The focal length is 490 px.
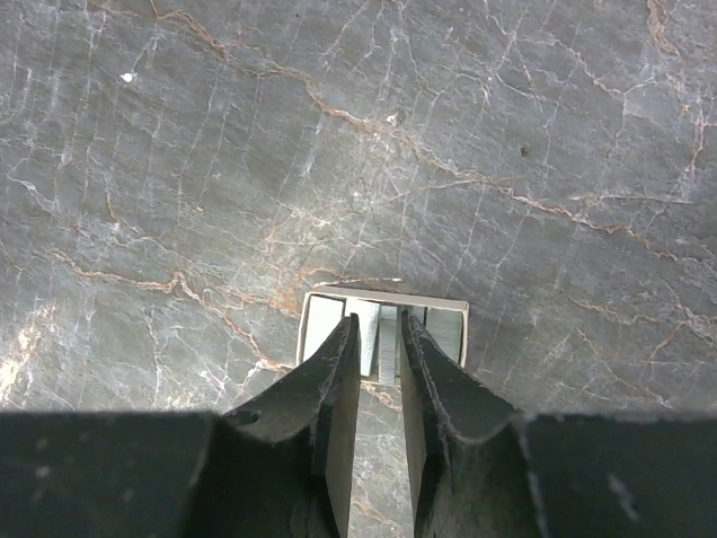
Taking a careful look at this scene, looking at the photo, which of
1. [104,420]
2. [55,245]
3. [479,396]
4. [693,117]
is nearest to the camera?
[104,420]

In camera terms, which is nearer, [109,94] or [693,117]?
[693,117]

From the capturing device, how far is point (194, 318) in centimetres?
19.8

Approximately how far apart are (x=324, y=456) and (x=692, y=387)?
144 millimetres

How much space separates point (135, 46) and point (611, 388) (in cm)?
21.4

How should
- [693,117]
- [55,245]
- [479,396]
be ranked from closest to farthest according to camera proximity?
[479,396], [693,117], [55,245]

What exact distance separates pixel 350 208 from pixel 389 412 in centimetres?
7.7

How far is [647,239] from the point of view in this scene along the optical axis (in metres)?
0.152

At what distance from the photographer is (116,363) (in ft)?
0.688

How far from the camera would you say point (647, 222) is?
5.97 inches

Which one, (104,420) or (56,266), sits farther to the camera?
(56,266)

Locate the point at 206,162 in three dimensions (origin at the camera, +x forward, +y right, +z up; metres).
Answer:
(0.188, -0.057, 0.040)

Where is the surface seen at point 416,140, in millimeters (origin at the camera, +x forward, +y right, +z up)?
(167, 20, 44)

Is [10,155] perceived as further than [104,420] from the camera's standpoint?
Yes

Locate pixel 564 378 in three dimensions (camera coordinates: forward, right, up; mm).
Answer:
(164, 71, -38)

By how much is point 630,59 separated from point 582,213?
1.96 inches

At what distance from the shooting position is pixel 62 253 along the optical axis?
0.688 ft

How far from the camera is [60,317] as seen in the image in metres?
0.214

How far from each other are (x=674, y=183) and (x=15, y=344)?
0.883 feet

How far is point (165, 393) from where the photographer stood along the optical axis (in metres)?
0.206

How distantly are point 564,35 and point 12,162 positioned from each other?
8.66 inches

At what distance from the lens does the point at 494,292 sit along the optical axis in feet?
0.547

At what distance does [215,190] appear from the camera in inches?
7.42
